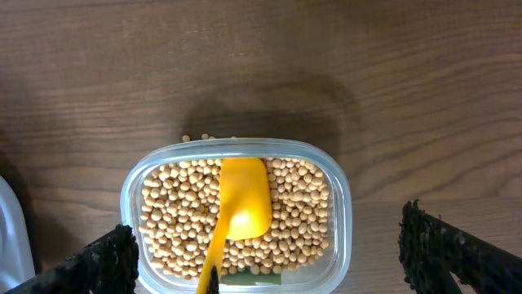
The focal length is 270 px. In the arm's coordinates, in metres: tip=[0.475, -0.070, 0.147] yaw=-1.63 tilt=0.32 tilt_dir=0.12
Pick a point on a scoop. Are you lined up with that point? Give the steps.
Scoop: pixel (245, 207)
Going straight down, the gripper lands at: (267, 176)
Error right in the picture ≈ -0.014 m
Error up in the picture ≈ -0.017 m
Picture right, in the arm's axes = (cos(yaw), sin(yaw)) = (cos(-1.63), sin(-1.63)) = (-0.059, -0.998)
Picture up, in the arm's axes = (-sin(yaw), cos(yaw)) = (0.998, -0.059)
Move = error right × picture right + error up × picture up = -0.014 × (-0.059, -0.998) + (-0.017) × (0.998, -0.059) = (-0.016, 0.015) m
Goal = tip + move = (0.475, -0.070) + (-0.016, 0.015) = (0.459, -0.055) m
Distance to move = √((-0.016)² + 0.015²) = 0.022 m
Lined up (within 0.02 m)? 0.022 ≥ 0.02, so no
